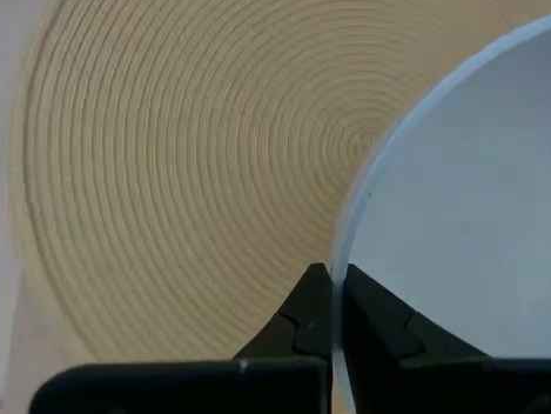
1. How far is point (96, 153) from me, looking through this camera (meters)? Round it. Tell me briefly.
0.20 metres from the camera.
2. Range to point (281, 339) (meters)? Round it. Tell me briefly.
I'd say 0.06 metres.
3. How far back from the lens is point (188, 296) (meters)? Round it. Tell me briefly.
Close to 0.20 metres.
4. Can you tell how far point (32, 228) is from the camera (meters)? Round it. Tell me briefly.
It's roughly 0.19 metres from the lens.
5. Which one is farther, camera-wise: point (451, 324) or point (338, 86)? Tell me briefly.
Point (338, 86), by depth.
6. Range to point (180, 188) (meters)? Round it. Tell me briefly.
Estimated at 0.20 metres.
